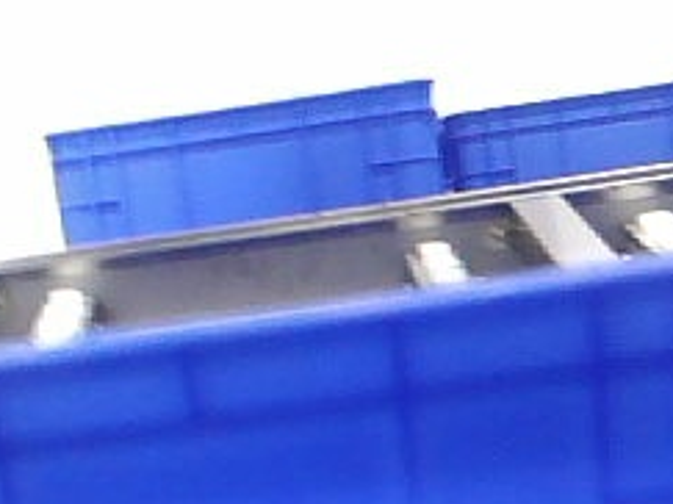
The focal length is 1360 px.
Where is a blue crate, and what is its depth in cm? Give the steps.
Pixel: (311, 153)
Endpoints: (60, 190), (436, 136)
Apparent size = √((436 - 60)² + (190 - 136)²) = 380 px
Physical size ≈ 42.2 cm
Depth = focal length · physical size / apparent size = 1360 · 42.2 / 380 = 151.0 cm
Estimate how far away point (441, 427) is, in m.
0.461
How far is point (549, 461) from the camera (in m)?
0.465
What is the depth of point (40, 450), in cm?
46.7
